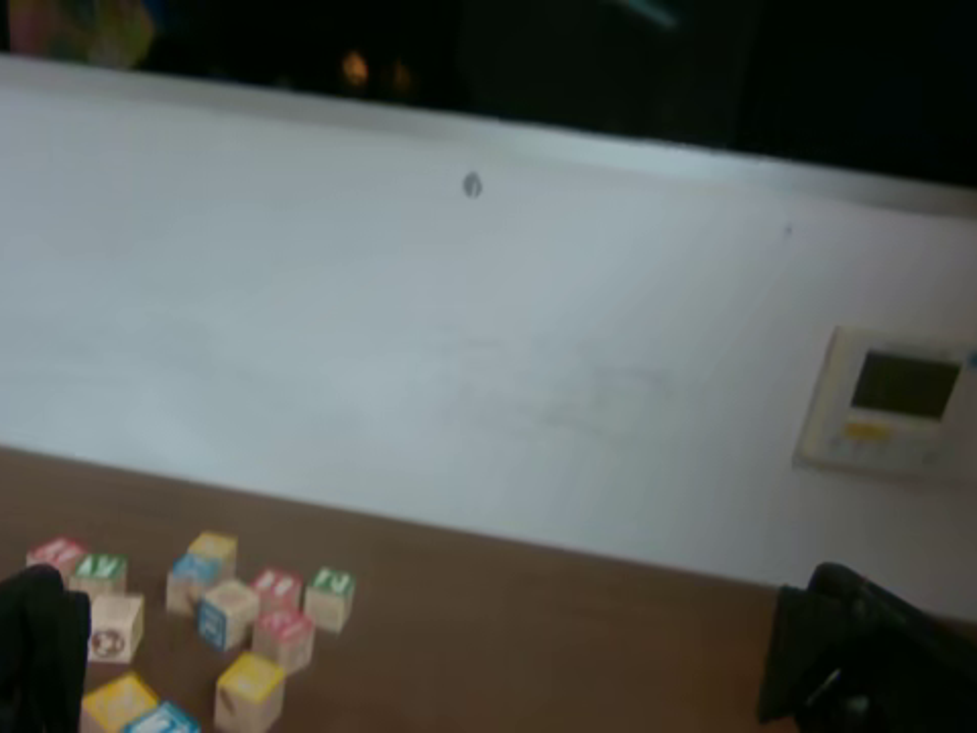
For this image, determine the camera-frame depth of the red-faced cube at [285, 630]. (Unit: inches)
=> ~17.3 in
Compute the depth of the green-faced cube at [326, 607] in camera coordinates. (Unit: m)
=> ~0.487 m
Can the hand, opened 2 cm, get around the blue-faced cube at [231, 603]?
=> no
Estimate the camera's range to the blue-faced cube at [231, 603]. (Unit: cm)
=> ~45.5 cm
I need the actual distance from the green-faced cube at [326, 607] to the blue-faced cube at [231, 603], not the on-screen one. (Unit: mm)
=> ~72 mm
